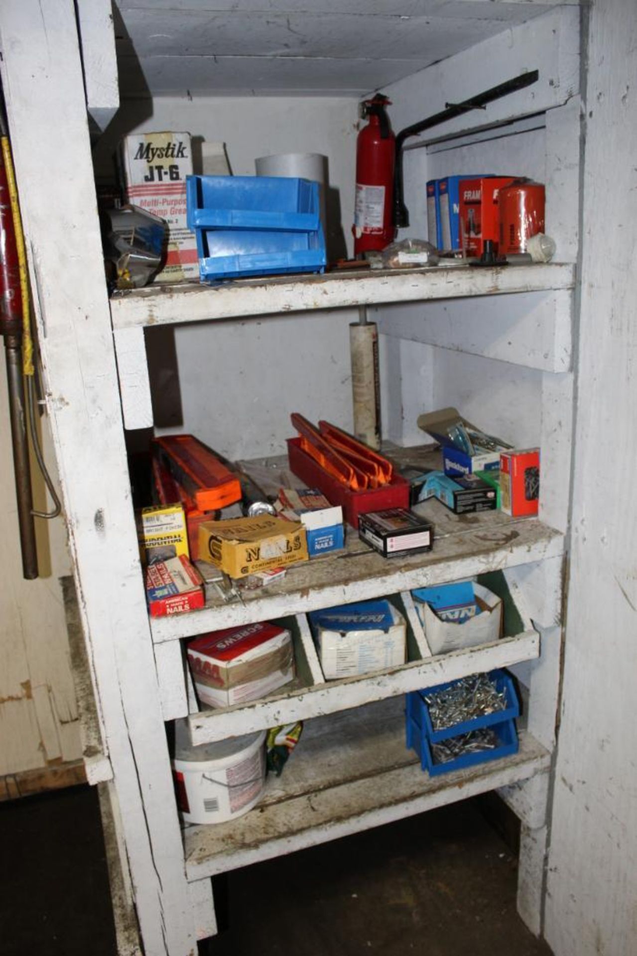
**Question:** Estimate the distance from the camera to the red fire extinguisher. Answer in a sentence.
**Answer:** The red fire extinguisher appears at a camera distance of 8.1 feet.

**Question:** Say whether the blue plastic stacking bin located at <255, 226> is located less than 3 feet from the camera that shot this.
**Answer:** no

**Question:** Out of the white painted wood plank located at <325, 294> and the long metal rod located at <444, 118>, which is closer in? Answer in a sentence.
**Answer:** Between the white painted wood plank located at <325, 294> and the long metal rod located at <444, 118>, the one that comes first in depth is the white painted wood plank.

